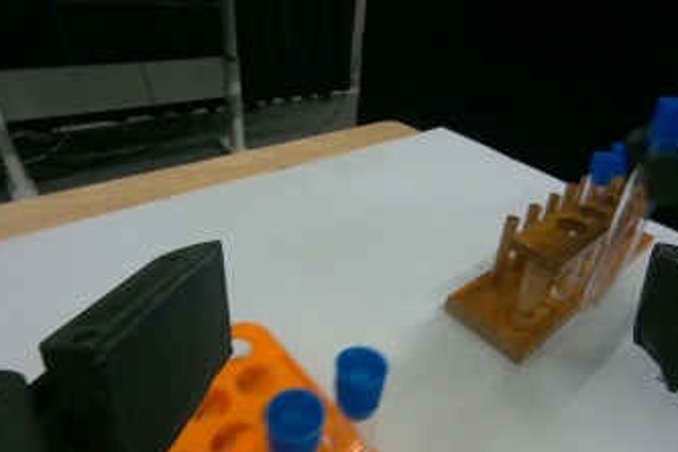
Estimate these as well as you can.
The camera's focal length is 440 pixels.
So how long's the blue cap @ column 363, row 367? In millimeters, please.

Around 22 millimeters

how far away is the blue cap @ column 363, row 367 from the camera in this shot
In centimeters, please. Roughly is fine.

Around 14 centimeters

